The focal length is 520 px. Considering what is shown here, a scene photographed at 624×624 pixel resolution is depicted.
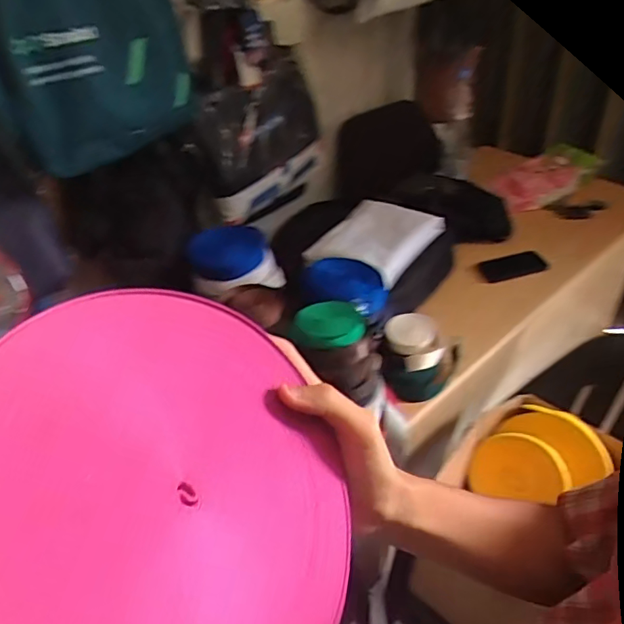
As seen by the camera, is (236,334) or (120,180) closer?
(236,334)

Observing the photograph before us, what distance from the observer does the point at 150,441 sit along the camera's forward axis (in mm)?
248

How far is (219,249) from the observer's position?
3.668 feet

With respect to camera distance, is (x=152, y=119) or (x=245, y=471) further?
(x=152, y=119)

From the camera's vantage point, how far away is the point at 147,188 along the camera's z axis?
107.5 cm

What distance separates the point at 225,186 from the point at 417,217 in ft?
1.55

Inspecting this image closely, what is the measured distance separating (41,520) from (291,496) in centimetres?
12.3

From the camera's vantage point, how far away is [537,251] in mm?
1286

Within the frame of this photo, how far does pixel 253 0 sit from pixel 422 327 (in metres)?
0.77

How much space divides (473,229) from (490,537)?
1.03m

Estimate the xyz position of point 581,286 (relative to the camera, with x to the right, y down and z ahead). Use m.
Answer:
(0.668, -0.063, 1.292)

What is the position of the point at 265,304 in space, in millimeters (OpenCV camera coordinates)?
(-86, -14, 969)

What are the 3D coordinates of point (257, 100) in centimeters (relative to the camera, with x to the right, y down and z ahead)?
(-13.2, -51.4, 126.9)

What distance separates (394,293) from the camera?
3.601ft

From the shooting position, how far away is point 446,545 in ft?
1.18

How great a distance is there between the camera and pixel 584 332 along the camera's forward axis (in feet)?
4.79

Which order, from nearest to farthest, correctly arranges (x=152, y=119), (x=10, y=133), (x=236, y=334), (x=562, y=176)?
1. (x=236, y=334)
2. (x=10, y=133)
3. (x=152, y=119)
4. (x=562, y=176)

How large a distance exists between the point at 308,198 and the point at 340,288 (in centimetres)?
64.6

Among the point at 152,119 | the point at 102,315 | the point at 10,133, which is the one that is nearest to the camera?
the point at 102,315

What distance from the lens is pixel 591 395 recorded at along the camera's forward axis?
1.14 m

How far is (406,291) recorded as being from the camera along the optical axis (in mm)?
1119

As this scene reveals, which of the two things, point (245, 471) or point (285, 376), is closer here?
point (245, 471)

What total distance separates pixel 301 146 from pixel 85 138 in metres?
0.63
